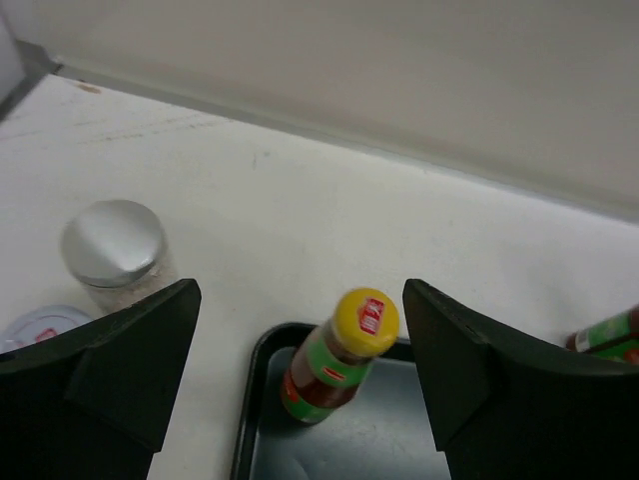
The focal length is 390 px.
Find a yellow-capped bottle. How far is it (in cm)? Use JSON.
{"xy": [324, 375], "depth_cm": 22.7}
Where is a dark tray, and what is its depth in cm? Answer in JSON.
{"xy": [377, 437], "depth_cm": 34.1}
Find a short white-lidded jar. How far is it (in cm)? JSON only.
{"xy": [114, 247], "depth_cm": 23.1}
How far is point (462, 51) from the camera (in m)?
0.42
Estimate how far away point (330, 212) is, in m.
0.46
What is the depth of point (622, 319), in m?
0.36
